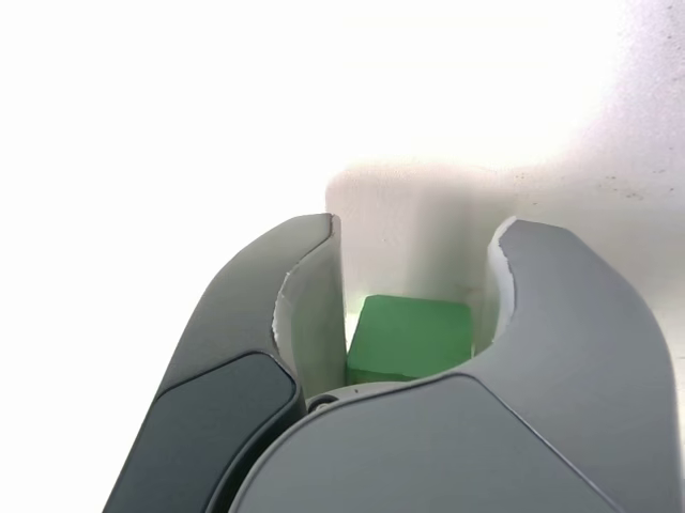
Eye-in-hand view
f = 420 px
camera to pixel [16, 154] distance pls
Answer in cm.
The camera is 17.4 cm from pixel [16, 154].

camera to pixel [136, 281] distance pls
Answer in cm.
The camera is 19.8 cm from pixel [136, 281].

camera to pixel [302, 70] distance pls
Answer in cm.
The camera is 12.8 cm from pixel [302, 70].

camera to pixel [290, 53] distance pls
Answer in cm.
The camera is 12.6 cm from pixel [290, 53].

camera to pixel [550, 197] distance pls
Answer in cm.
The camera is 13.0 cm from pixel [550, 197].

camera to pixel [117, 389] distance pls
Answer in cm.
The camera is 25.3 cm from pixel [117, 389].

